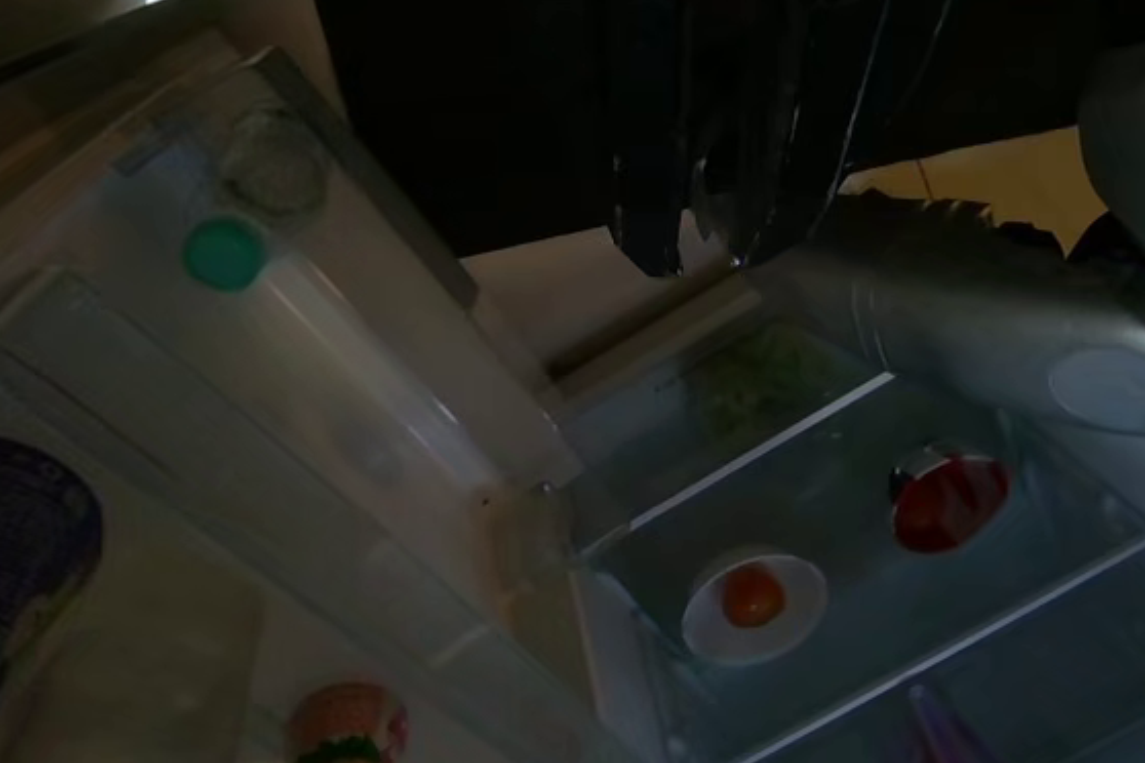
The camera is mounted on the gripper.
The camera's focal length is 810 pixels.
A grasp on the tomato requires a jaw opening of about 6 cm.
